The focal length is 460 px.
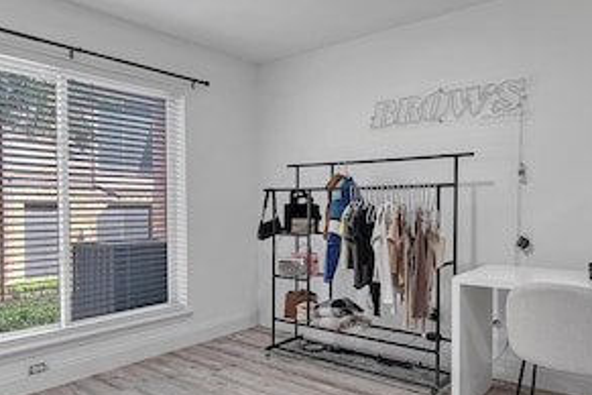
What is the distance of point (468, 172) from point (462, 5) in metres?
1.15

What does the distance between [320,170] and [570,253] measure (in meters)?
1.99

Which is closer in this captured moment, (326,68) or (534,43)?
(534,43)

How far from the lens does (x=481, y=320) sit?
2.75 metres

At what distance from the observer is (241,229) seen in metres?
4.33

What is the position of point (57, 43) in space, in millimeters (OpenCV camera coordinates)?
(-1588, -1017, 3031)

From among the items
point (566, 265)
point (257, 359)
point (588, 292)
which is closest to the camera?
point (588, 292)

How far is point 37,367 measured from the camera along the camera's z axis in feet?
9.50

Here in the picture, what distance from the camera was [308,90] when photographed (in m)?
4.13

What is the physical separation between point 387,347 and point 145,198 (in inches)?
89.0

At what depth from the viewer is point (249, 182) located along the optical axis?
445cm

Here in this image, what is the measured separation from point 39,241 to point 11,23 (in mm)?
1387

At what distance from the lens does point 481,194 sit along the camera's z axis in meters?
3.14

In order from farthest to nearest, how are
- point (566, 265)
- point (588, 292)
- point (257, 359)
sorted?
point (257, 359) > point (566, 265) > point (588, 292)

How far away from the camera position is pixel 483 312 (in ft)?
9.09

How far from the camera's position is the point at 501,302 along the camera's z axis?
9.98 feet

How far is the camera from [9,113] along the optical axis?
287 cm

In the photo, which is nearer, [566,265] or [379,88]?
[566,265]

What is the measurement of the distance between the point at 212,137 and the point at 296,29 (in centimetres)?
118

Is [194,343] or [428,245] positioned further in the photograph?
[194,343]

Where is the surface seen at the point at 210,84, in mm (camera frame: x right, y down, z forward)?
(-768, -1000, 4071)

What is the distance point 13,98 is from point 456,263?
3.08m

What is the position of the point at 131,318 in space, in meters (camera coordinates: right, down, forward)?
(-1.27, 0.93, 3.46)
